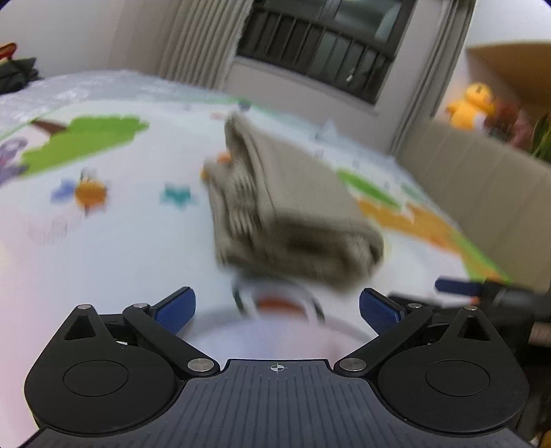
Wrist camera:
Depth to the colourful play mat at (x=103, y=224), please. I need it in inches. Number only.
7.4
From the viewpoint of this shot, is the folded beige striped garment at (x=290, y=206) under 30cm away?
yes
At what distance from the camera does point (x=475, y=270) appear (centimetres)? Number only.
39.0
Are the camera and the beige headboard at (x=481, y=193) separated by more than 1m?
no
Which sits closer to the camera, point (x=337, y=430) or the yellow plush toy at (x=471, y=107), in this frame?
point (x=337, y=430)
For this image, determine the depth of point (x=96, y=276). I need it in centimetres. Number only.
14.4
